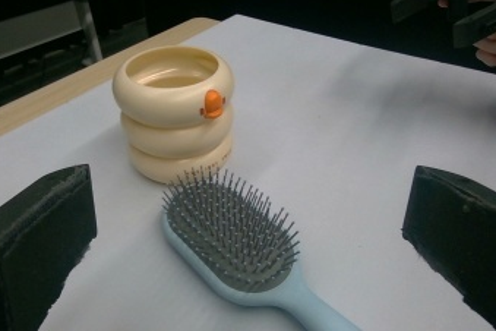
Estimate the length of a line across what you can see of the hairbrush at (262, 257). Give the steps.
Real span: about 6.6 cm
Endpoints: (222, 295), (292, 230)
Span in pixels = sqrt((292 - 222)^2 + (295 - 230)^2) = 96 px
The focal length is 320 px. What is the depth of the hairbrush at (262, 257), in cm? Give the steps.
Distance from the camera = focal length * real span / span in pixels = 320 * 6.6 / 96 = 22.0 cm
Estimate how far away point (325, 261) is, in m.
0.245
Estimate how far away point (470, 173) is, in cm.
31.7
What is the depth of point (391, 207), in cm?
28.5
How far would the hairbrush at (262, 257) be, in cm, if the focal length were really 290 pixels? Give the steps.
Distance from the camera = focal length * real span / span in pixels = 290 * 6.6 / 96 = 19.9 cm
